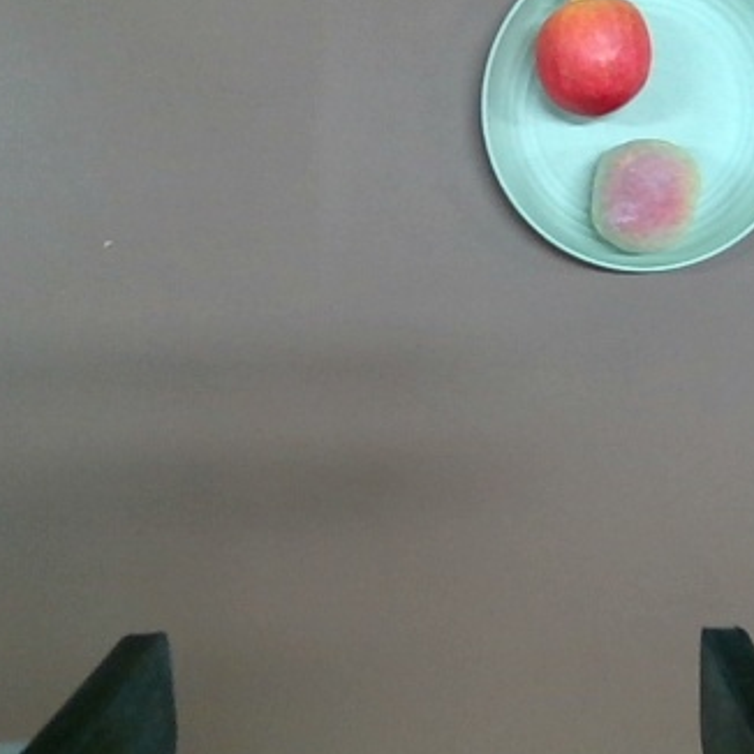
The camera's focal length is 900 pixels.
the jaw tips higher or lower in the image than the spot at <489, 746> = higher
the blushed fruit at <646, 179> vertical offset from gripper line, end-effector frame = up: 10.2 cm
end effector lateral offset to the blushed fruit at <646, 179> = right: 11.1 cm
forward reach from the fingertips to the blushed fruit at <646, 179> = 42.3 cm
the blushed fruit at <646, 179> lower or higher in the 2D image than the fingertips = higher
